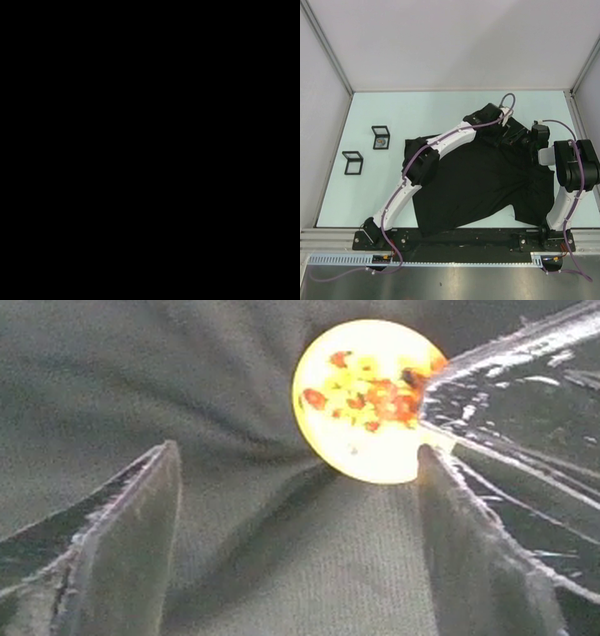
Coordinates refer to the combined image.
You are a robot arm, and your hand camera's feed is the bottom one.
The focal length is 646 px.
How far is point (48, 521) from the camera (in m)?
0.100
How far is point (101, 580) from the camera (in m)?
0.094
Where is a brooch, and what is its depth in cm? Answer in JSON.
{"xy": [368, 402], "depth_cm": 16.9}
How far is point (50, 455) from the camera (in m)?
0.158
